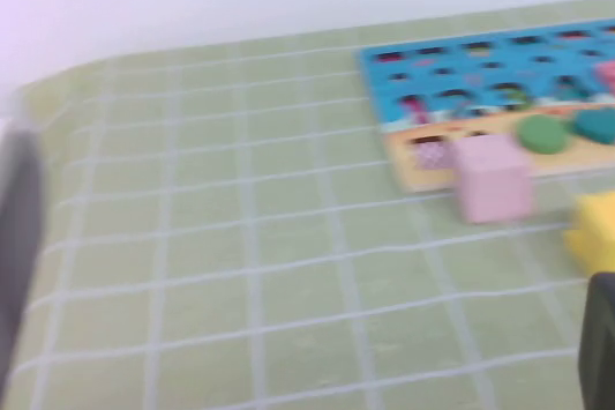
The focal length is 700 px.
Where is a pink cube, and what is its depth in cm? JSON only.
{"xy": [493, 171], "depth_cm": 37.9}
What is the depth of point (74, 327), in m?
0.342
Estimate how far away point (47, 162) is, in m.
0.529
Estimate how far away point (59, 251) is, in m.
0.388
